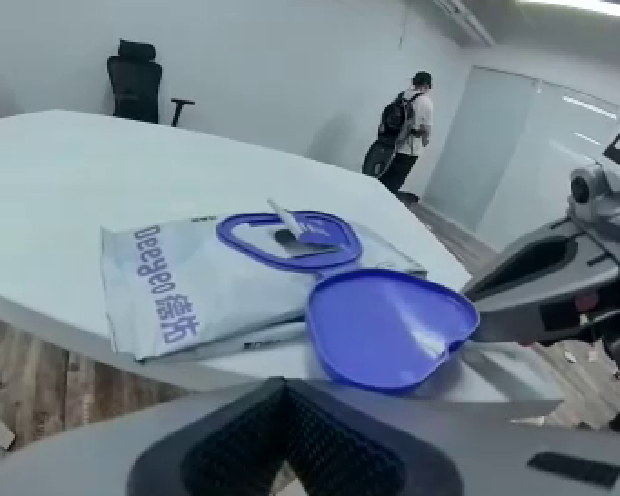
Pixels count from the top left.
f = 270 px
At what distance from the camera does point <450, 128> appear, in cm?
416.1 centimetres
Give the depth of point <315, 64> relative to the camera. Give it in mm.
2665 millimetres
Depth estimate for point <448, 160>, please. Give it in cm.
415.0 centimetres
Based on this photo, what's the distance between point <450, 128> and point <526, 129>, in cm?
129.7 centimetres
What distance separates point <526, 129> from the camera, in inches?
121.6 inches
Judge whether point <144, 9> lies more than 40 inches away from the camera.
Yes
